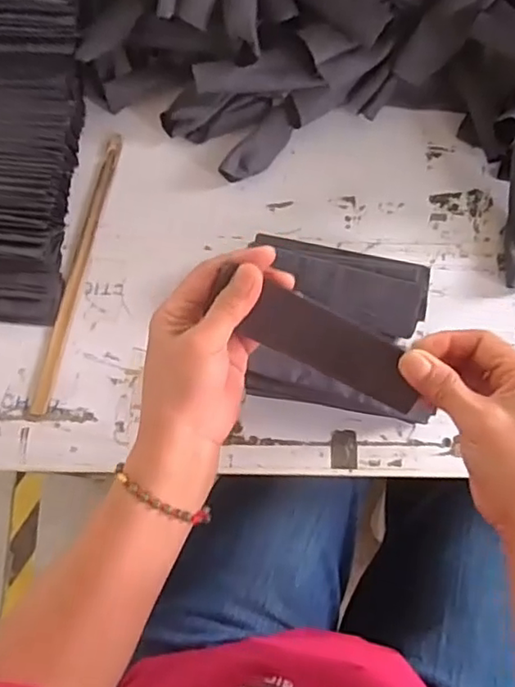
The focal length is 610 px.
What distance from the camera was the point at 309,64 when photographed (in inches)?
21.15

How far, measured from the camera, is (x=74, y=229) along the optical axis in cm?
56.4

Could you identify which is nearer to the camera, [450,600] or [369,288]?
[369,288]

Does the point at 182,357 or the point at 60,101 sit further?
the point at 60,101

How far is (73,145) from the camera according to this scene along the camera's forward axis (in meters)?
0.55

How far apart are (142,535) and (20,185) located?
33.9 cm

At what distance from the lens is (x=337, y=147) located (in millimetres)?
587

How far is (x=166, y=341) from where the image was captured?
38.2 cm

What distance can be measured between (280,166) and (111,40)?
189 mm

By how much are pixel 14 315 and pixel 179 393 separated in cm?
24.6

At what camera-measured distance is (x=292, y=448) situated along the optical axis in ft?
1.69

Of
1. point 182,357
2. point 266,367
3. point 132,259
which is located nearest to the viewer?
point 182,357

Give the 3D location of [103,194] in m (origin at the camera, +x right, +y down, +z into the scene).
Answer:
(-0.144, -0.139, 0.572)

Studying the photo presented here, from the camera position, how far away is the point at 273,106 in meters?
0.56

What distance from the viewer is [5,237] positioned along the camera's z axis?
542 mm

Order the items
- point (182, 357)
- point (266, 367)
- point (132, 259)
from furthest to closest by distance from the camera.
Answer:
point (132, 259) > point (266, 367) > point (182, 357)

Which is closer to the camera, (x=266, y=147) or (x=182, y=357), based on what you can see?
(x=182, y=357)

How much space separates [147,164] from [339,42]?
20.4 centimetres

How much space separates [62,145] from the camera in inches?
21.16

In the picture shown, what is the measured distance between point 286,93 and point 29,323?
1.011 ft

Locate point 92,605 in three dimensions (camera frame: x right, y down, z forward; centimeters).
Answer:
(-9.8, 15.5, 36.0)

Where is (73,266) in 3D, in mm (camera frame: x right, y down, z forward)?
(-167, -70, 553)

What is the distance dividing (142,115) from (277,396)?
1.003 feet
